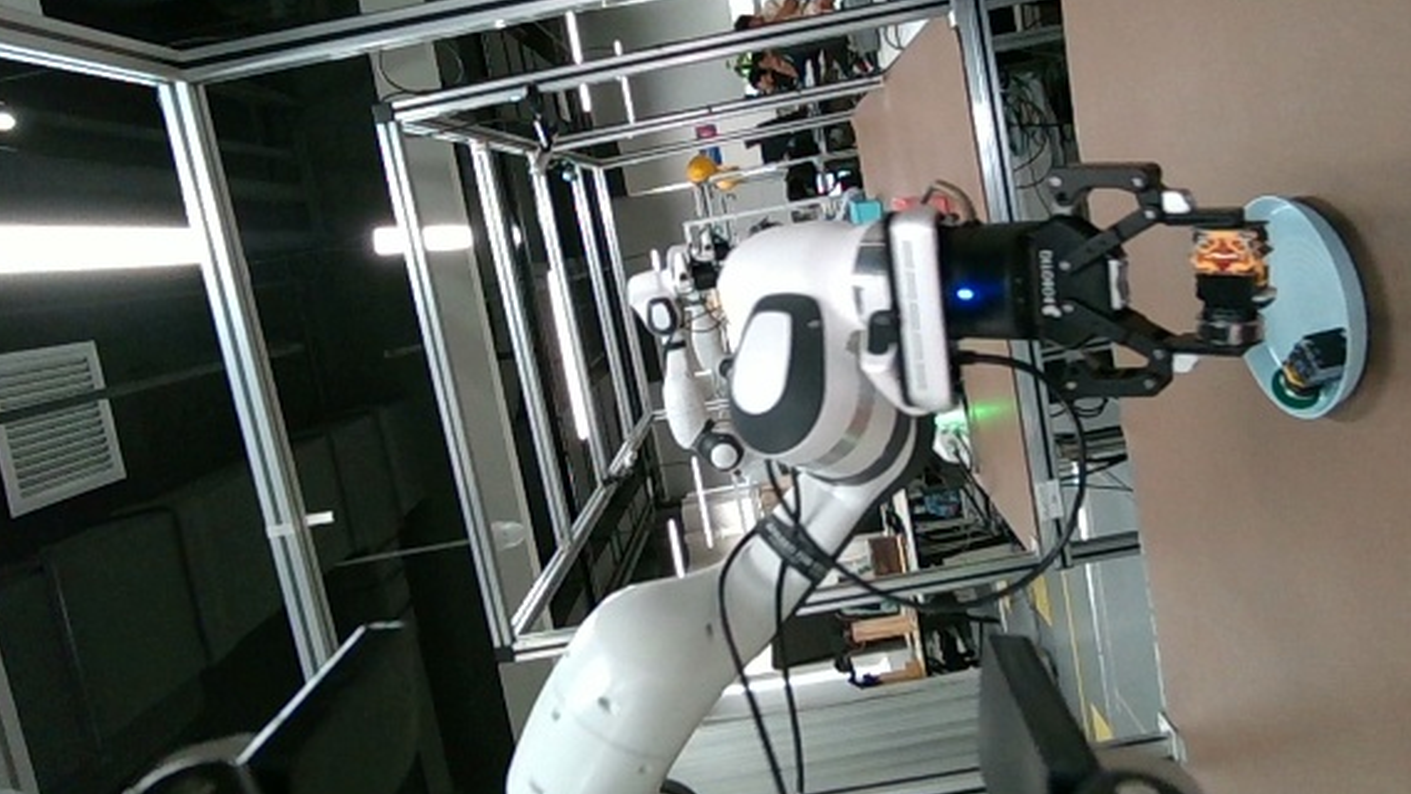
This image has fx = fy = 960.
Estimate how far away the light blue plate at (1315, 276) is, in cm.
79.0
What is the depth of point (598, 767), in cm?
59.8
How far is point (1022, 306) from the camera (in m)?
0.506
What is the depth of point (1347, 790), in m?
0.848
